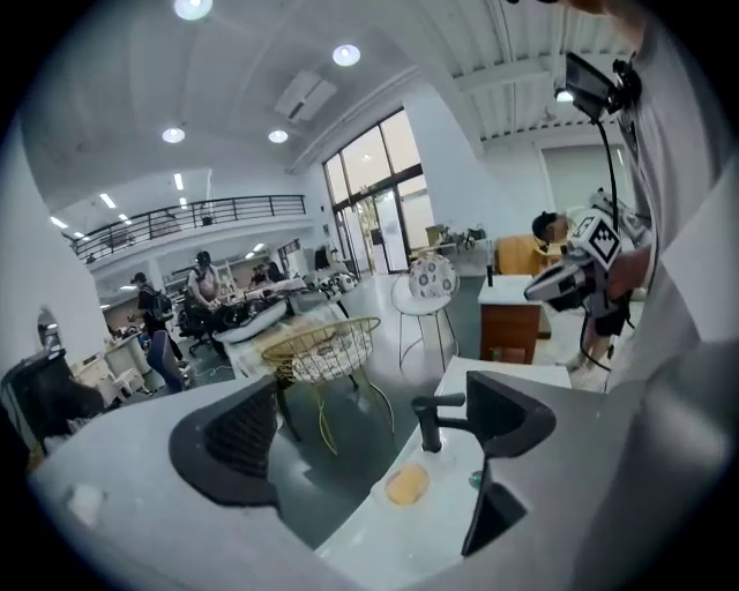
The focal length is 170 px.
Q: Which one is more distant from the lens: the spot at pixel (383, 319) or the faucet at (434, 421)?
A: That would be the spot at pixel (383, 319).
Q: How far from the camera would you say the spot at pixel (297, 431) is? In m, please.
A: Looks like 0.85 meters.
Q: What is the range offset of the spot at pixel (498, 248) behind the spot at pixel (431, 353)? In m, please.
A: About 1.40 meters.
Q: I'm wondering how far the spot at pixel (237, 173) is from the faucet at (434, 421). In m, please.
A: About 6.54 meters.
